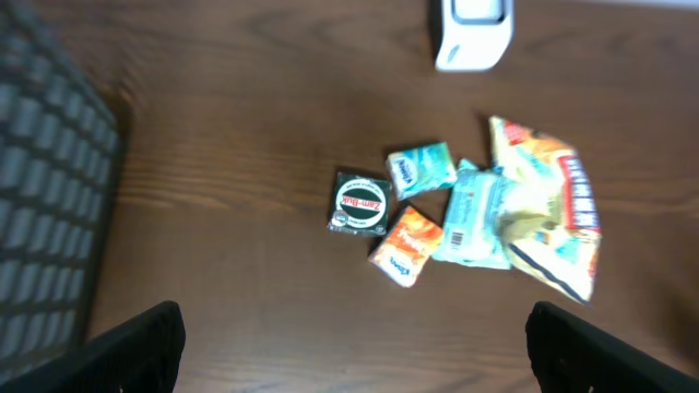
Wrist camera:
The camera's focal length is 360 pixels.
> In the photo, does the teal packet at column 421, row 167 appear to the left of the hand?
No
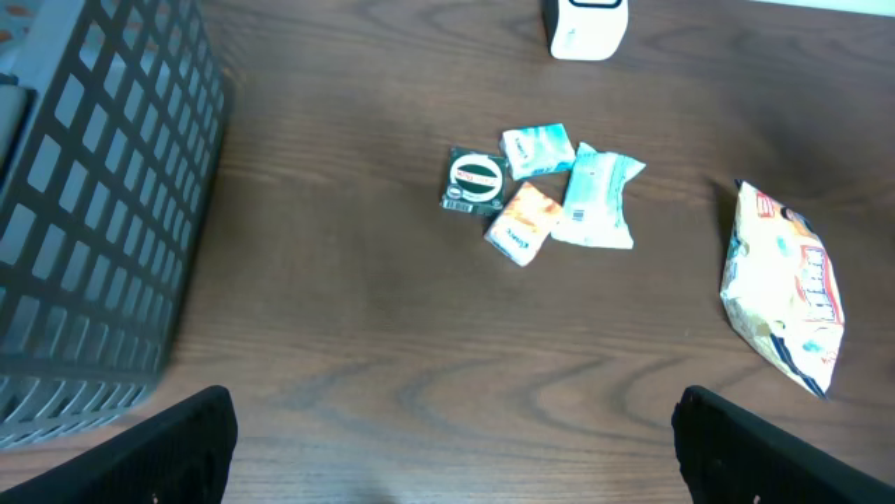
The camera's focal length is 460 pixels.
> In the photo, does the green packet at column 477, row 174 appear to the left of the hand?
No
